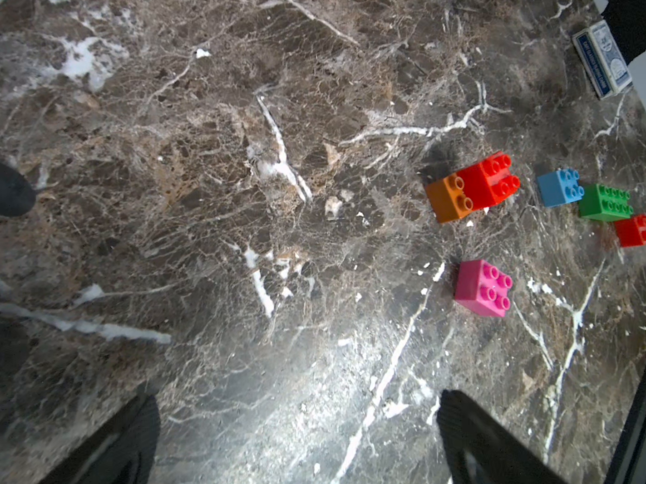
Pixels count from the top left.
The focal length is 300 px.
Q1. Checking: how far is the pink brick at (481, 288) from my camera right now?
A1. It's 243mm away.

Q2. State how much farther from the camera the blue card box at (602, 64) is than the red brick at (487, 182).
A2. Depth difference is 204mm.

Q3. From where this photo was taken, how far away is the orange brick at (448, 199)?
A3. Maybe 244mm.

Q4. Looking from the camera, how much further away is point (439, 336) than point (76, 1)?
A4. 93mm.

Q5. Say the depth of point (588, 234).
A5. Maybe 378mm.

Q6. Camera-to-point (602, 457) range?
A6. Roughly 318mm.

